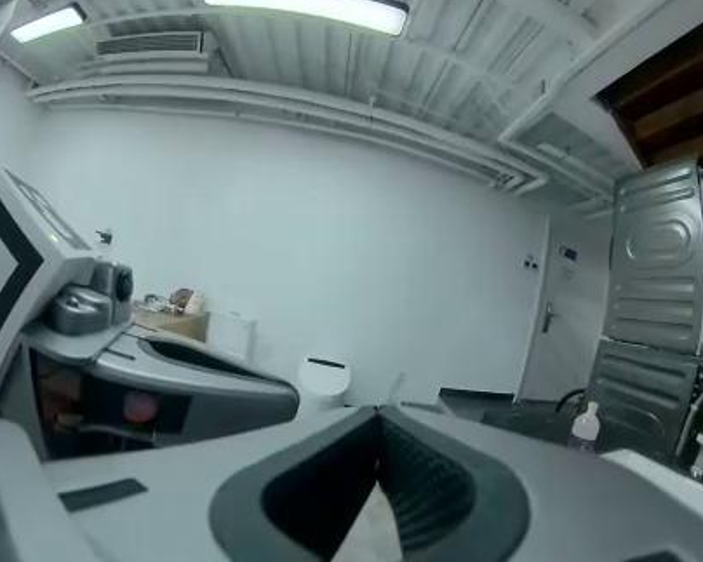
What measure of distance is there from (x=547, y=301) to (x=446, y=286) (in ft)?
4.201

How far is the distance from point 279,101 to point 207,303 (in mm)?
1838

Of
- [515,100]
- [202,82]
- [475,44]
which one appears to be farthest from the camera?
[202,82]

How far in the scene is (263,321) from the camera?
2.235 m

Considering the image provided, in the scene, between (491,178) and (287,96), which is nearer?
(287,96)

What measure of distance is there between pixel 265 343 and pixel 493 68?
284.7cm

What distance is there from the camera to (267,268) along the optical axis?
2.237m

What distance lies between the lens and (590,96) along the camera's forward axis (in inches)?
41.04

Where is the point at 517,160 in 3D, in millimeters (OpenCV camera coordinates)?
(1468, -1079, 1939)

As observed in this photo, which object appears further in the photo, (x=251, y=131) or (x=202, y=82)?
(x=251, y=131)

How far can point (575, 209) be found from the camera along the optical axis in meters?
2.438

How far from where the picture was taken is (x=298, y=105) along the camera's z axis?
1.943 m

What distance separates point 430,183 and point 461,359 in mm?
1743

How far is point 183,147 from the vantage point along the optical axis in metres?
2.185

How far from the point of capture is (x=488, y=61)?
4.462 feet

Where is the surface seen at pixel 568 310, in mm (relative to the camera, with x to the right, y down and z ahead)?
(2497, 363, 2455)

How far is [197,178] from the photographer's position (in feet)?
7.197

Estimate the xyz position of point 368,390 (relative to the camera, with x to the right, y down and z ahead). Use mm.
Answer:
(140, 1006, 2306)

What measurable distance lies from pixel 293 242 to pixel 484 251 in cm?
182.8

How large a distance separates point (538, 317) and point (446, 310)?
3.749ft

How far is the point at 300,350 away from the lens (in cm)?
225.9

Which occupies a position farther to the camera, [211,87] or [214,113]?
[214,113]

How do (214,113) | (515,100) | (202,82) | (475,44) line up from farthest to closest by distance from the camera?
(214,113)
(202,82)
(515,100)
(475,44)
